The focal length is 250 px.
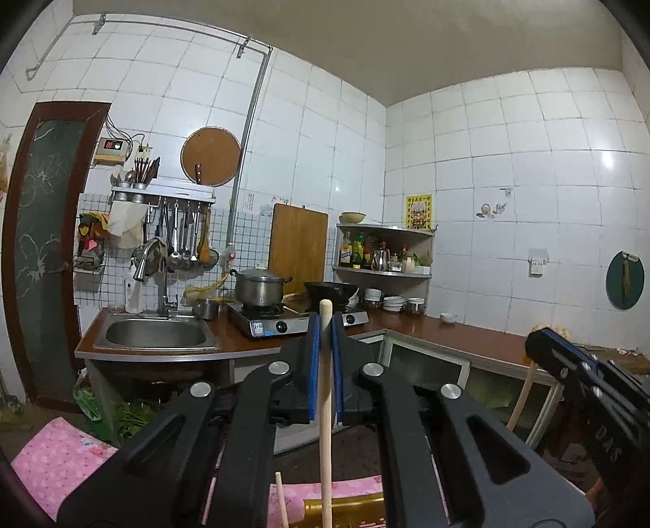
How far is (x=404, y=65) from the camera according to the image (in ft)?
4.990

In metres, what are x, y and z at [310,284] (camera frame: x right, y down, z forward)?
(-0.079, 0.145, 1.423)

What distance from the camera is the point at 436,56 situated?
1313 millimetres

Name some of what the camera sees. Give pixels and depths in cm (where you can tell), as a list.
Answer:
- stove [279,322]: 106.1 cm
- sink [155,332]: 86.1 cm
- steel pot [257,288]: 114.5 cm
- pale wooden chopstick [326,406]: 11.1 cm
- gold-coloured holder [354,509]
- pink cloth [53,458]

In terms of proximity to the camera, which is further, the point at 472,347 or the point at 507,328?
the point at 507,328

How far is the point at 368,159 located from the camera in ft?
6.861

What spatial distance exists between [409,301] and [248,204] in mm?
1329

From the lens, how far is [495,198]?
1.426 metres

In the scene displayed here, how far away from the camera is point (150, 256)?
966mm

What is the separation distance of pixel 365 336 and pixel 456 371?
53.2 centimetres

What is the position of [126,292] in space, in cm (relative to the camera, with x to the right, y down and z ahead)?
(-101.9, 17.4, 98.8)

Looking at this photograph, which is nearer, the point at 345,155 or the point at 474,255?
the point at 474,255

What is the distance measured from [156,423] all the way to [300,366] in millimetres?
53

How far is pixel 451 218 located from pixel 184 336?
184.4cm

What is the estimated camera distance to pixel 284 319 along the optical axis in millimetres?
1088

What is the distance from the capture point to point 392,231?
5.858ft

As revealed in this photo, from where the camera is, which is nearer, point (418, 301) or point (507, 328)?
point (507, 328)

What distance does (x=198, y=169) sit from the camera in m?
1.224
